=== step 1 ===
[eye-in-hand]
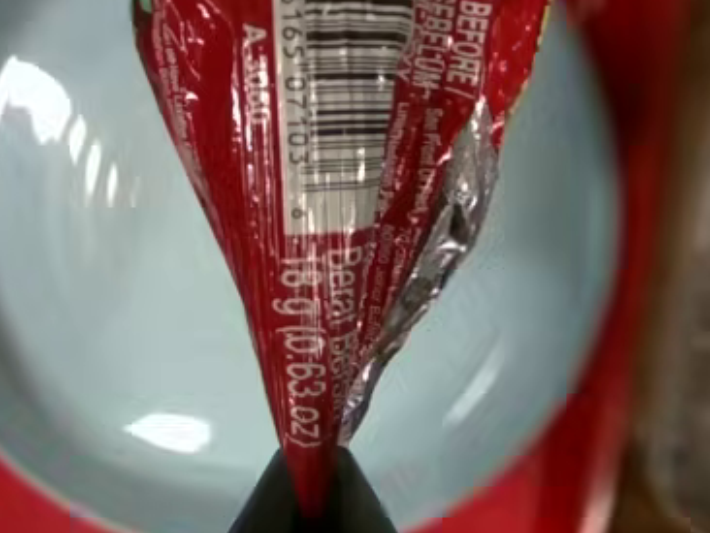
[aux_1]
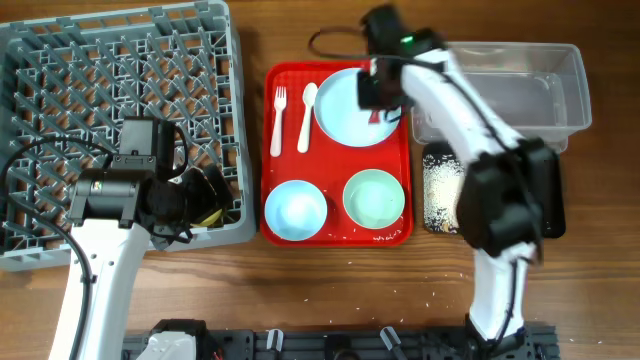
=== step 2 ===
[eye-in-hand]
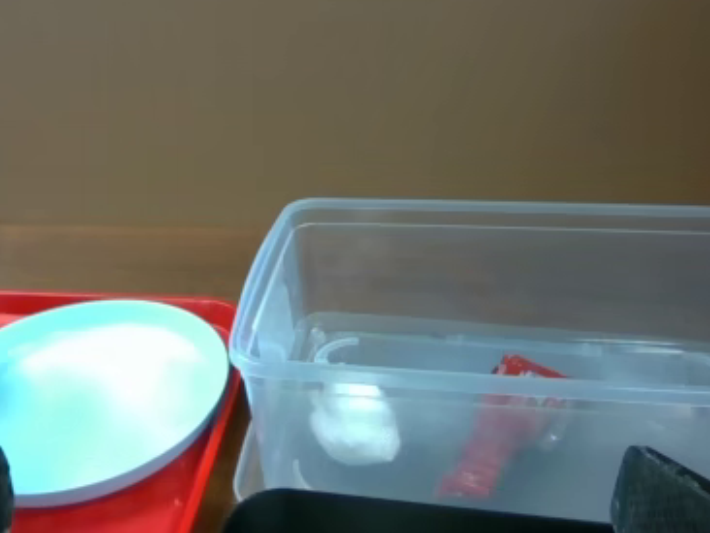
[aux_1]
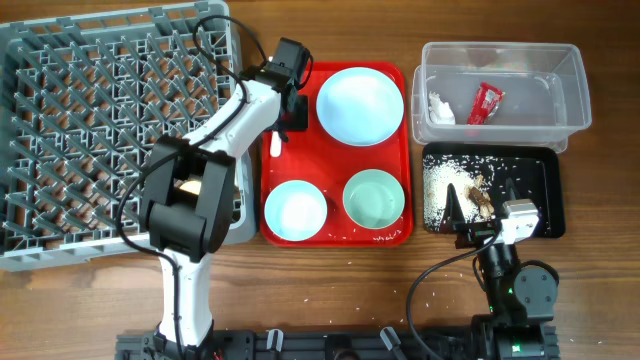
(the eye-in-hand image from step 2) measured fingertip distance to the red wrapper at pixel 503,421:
18.6 centimeters
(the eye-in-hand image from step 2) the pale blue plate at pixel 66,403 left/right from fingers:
15.3 centimeters to the left
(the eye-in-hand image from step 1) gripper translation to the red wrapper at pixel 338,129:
0.3 centimeters to the right, 5.4 centimeters up, 0.4 centimeters back
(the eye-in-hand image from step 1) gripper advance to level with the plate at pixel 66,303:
8.5 centimeters
